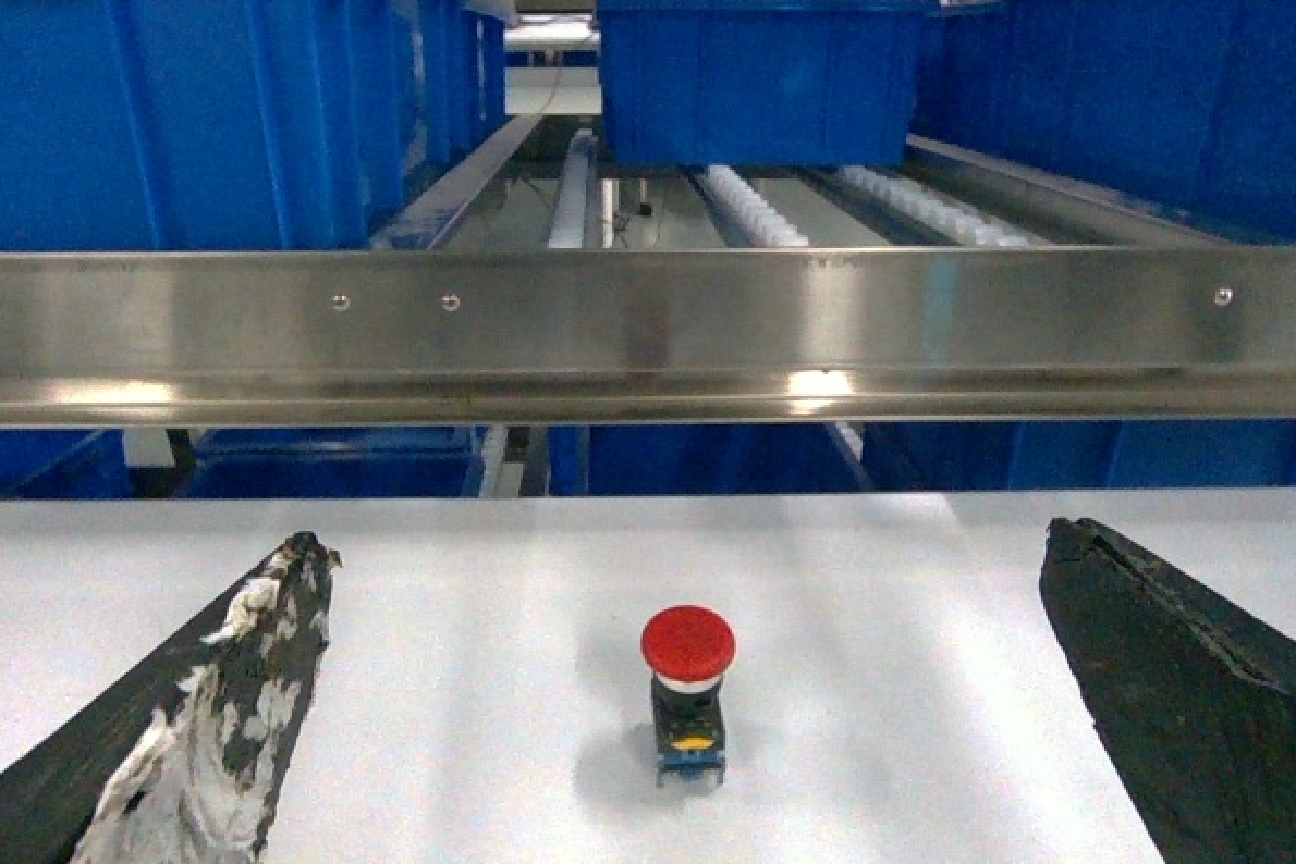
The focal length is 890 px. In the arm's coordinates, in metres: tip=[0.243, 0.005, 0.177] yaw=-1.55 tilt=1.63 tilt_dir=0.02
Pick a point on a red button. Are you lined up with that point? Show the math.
Red button: pixel (687, 684)
Spot straight below the gripper: below the image
Error right in the image ~ 0.020 m
Error up in the image ~ 0.172 m
Image right, in the arm's axes = (cos(yaw), sin(yaw)) = (cos(-1.55), sin(-1.55)) = (0.021, -1.000)
Image up, in the arm's axes = (-sin(yaw), cos(yaw)) = (1.000, 0.021)
Move = error right * image right + error up * image up = 0.020 * (0.021, -1.000) + 0.172 * (1.000, 0.021) = (0.172, -0.016) m
Goal = tip + move = (0.243, 0.005) + (0.172, -0.016) = (0.415, -0.011) m
Distance to move = sqrt(0.172**2 + (-0.016)**2) = 0.173 m
Lined up (within 0.02 m)? 0.173 >= 0.02, so no
